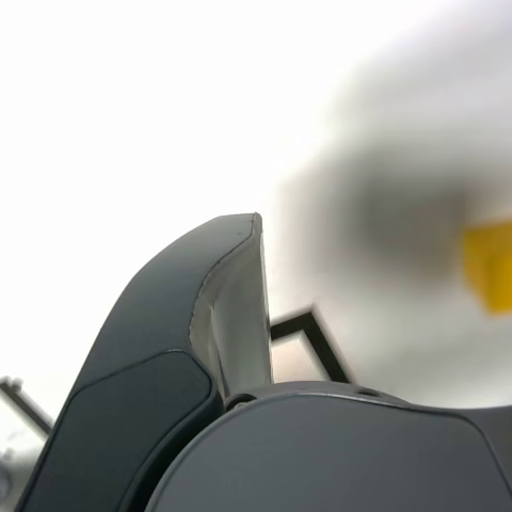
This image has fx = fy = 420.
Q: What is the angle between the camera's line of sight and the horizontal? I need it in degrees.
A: 63°
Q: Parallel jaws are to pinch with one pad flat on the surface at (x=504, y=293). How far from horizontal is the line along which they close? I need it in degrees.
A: 89°
